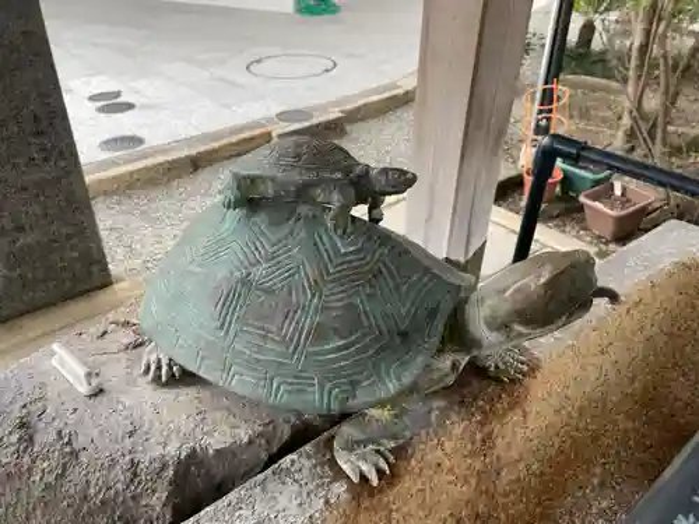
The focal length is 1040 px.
Q1. The point at (146, 74) to the green plant pot at (580, 178), how far (m)? Roughly is fine. Digits only.
A1. 3.0

Q2. How much distance separates the camera from the point at (146, 74) (m)? Roughly is fine. Digits only.
A2. 6.5

Q3. How far away from the viewer does the green plant pot at (580, 178) sit (m)? Roughly is fine. Digits only.
A3. 4.9

Q4. How far is the point at (18, 4) located from the rectangular planter at (614, 218) (m)? Roughly is fine. Digits only.
A4. 2.6

Q5. By how much does the camera's distance to the rectangular planter at (614, 218) exceed its distance to the point at (285, 421) (m)? Roughly is fine. Digits only.
A5. 1.5

Q6. Is the gap between the camera and the point at (16, 120) smaller than 2 m? Reply YES or NO.
A6. NO

